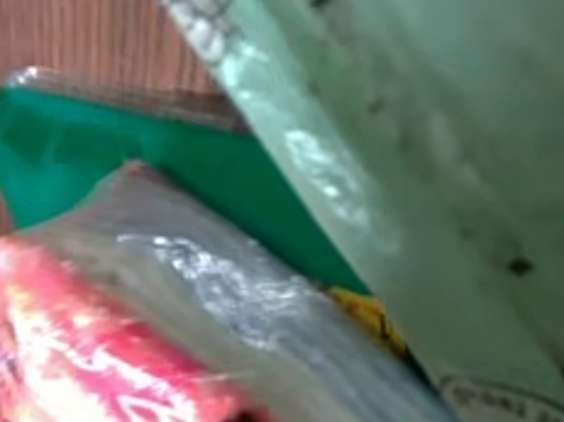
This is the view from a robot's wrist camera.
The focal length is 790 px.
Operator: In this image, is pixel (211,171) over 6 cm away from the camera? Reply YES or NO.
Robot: YES.
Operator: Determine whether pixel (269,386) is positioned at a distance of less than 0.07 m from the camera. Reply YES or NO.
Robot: NO.
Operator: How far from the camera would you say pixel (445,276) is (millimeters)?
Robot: Approx. 66 mm.
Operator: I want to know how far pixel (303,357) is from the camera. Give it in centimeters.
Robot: Approx. 9.6 cm.
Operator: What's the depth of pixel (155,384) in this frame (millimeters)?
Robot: Approx. 102 mm.
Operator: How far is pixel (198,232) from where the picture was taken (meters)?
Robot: Approx. 0.111 m.
